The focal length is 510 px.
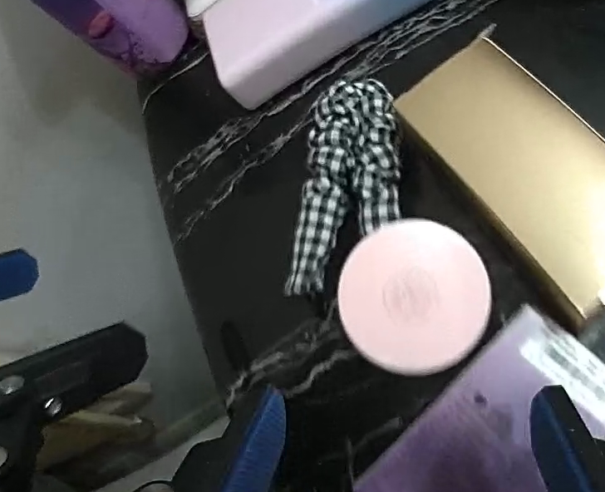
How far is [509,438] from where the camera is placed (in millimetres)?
142

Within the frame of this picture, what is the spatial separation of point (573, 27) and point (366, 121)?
0.358ft

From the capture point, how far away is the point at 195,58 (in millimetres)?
320

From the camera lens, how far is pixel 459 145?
16.8 cm

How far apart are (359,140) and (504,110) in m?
0.06

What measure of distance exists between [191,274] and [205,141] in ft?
0.26

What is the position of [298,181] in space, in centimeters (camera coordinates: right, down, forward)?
(-0.2, -3.0, 23.8)

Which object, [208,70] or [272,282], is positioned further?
[208,70]

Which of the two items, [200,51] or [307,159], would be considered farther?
[200,51]

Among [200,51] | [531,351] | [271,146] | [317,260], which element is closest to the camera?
[531,351]

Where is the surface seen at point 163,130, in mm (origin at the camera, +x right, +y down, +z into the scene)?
(-91, -73, 313)

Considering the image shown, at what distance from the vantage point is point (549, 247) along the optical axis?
14.2 centimetres

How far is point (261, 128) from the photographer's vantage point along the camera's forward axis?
0.26m

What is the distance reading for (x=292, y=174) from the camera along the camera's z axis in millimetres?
240

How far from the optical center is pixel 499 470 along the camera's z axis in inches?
5.55

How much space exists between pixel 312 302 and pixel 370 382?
43 mm

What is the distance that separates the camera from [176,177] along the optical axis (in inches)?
11.37
